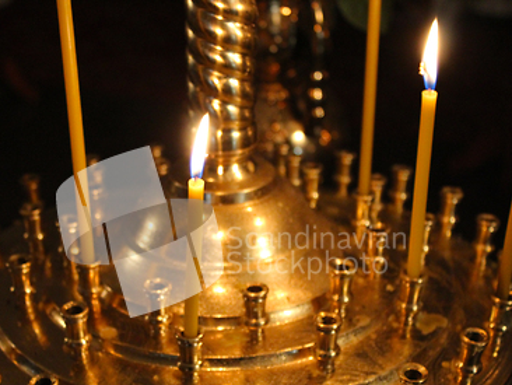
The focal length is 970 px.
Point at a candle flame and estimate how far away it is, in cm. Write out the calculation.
Position in the image: (431, 58)
Edges: (428, 88), (435, 18)
Size in pixels = √((435 − 428)² + (88 − 18)²) = 70 px
Real size ≈ 3.6 cm
Distance = focal length × real size / size in pixels = 970 × 3.6 / 70 = 49.9 cm
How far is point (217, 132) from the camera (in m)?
0.574
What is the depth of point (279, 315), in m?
0.572
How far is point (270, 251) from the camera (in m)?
0.590
